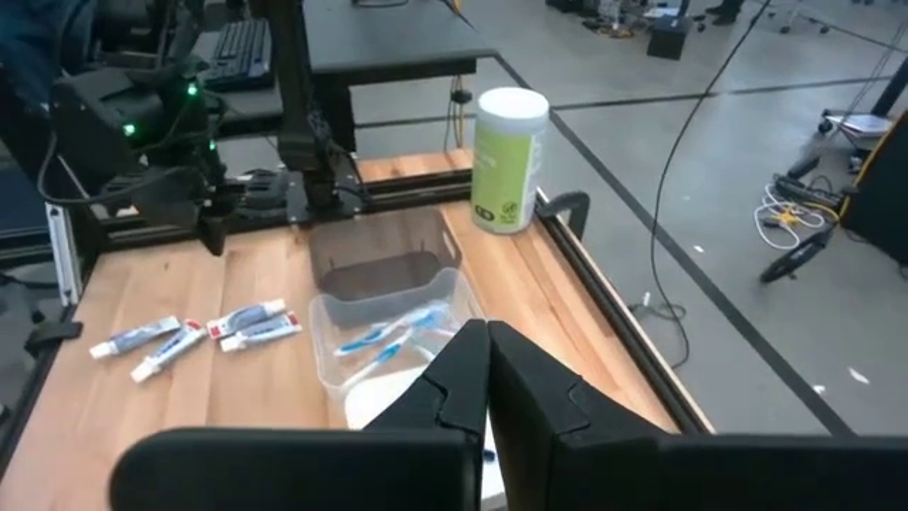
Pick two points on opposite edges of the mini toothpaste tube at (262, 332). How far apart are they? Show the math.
Actual span ≈ 8.9 cm
Opposite edges: (221, 346), (296, 321)
Apparent span = √((296 - 221)² + (346 - 321)²) = 79 px
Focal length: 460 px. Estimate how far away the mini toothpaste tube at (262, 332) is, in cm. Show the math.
Distance from the camera = focal length × actual span / apparent span = 460 × 8.9 / 79 = 51.8 cm
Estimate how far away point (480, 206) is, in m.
0.681
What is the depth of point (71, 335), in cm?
53.3
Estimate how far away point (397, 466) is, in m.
0.033
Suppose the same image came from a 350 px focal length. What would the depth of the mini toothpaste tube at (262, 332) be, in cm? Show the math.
Distance from the camera = focal length × actual span / apparent span = 350 × 8.9 / 79 = 39.4 cm
